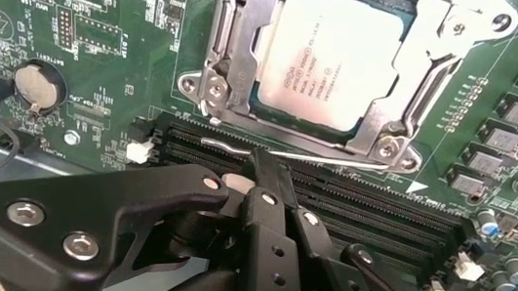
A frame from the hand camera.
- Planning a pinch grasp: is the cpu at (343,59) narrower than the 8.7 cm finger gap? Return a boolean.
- true
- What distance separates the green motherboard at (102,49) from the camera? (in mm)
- 159 mm
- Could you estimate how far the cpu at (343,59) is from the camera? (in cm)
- 13.2 cm
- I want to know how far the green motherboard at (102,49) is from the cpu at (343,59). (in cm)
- 9.7 cm
